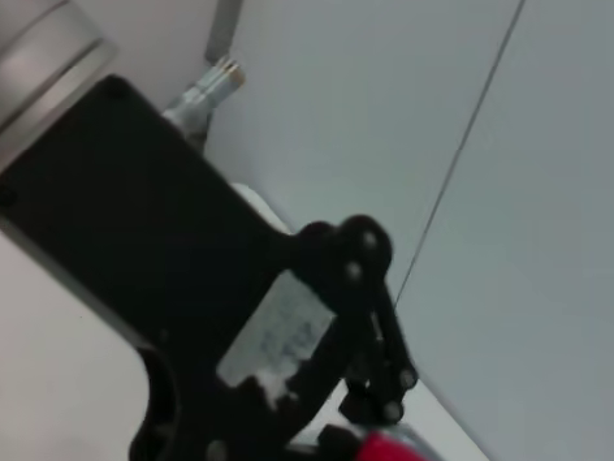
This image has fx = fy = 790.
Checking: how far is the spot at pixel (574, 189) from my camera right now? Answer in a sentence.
The spot at pixel (574, 189) lies at roughly 492mm from the camera.
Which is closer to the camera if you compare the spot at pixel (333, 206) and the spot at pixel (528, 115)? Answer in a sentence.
The spot at pixel (333, 206) and the spot at pixel (528, 115) differ in depth, and the closer of them is the spot at pixel (528, 115).
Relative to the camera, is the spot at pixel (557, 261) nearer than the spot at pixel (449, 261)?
Yes
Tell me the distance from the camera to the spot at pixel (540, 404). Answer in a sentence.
The spot at pixel (540, 404) has a depth from the camera of 514mm.
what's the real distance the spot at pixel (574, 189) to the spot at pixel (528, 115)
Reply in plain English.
Straight-line distance, the spot at pixel (574, 189) to the spot at pixel (528, 115): 62mm.
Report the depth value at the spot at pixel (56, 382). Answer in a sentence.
The spot at pixel (56, 382) sits 521mm from the camera.
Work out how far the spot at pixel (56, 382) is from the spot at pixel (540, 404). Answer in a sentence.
The straight-line distance between the spot at pixel (56, 382) and the spot at pixel (540, 404) is 314mm.
